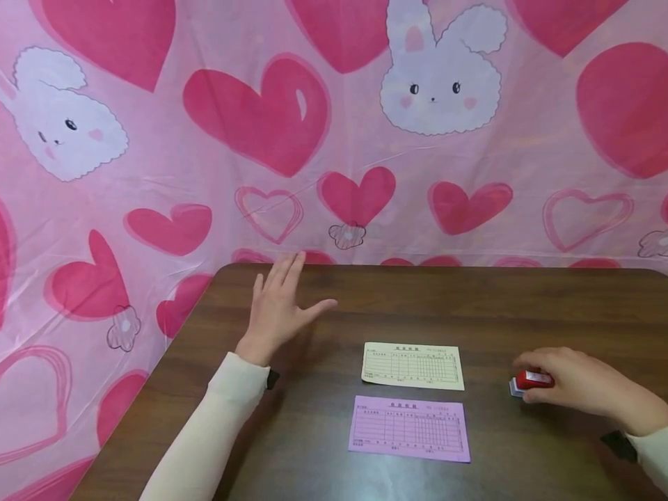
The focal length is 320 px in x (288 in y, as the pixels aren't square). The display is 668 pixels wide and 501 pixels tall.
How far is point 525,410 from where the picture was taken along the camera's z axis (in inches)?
18.34

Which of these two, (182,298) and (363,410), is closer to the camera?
(363,410)

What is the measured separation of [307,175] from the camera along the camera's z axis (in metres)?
0.62

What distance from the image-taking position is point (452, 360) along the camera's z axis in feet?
1.79

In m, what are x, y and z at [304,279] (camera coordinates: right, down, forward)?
(-0.069, 0.075, 0.759)

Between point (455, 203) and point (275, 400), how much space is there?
50.1 centimetres

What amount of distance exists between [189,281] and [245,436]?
403mm

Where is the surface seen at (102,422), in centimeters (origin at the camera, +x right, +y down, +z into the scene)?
(-35.1, 29.1, 51.5)

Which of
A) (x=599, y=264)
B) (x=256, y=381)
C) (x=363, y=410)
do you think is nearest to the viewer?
(x=256, y=381)

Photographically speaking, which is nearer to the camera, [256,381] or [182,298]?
[256,381]

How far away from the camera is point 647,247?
0.61 meters

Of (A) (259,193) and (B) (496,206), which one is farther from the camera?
(A) (259,193)

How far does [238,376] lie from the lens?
437 millimetres

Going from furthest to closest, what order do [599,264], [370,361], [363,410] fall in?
[599,264]
[370,361]
[363,410]

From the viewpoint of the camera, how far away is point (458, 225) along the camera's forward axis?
644mm

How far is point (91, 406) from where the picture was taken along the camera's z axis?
1.622 feet

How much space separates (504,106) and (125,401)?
79.4 cm

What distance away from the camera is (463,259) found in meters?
0.71

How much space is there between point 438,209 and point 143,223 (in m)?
0.56

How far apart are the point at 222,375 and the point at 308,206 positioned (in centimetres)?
38.5

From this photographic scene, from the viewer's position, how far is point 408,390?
20.34 inches

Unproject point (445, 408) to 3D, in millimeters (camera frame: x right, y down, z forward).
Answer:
(172, 269, 488)

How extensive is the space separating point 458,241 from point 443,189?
0.15 metres
